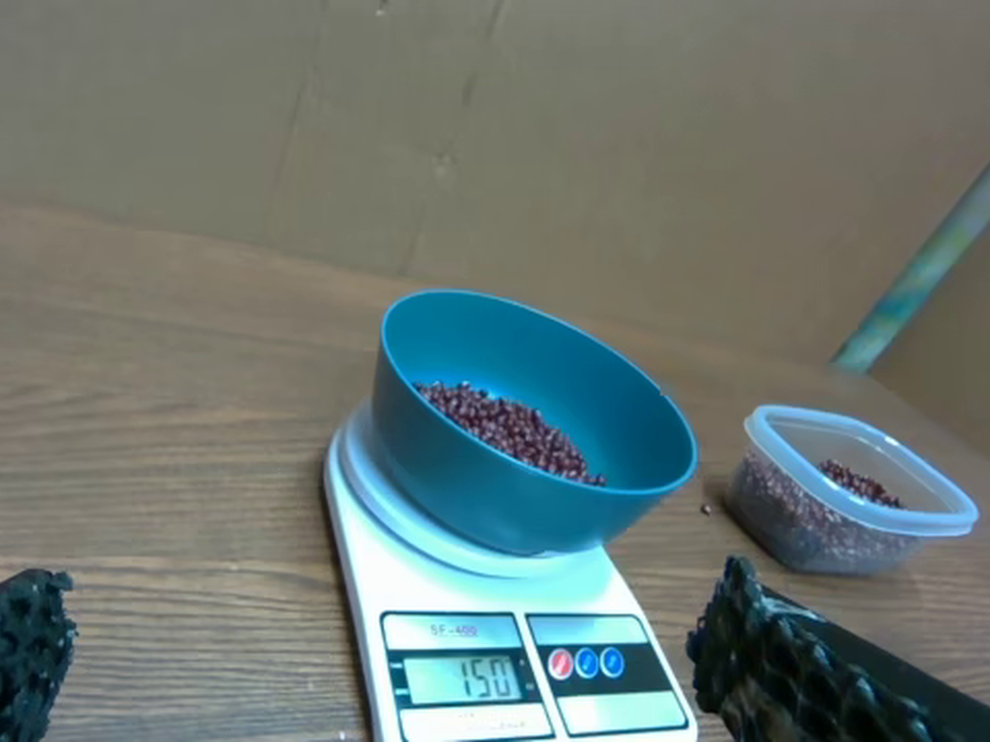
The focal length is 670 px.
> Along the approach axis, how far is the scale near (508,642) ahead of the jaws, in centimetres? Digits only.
14.3
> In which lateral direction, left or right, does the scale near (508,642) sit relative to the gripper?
right
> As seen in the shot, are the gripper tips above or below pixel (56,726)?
above
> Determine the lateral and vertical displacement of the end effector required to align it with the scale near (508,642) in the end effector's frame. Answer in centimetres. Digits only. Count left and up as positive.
[-5.0, -16.6]
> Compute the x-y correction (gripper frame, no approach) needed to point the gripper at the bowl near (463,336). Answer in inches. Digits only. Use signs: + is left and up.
[-1.6, -3.4]
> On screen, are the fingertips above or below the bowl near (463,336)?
below
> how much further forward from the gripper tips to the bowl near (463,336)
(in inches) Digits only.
12.0
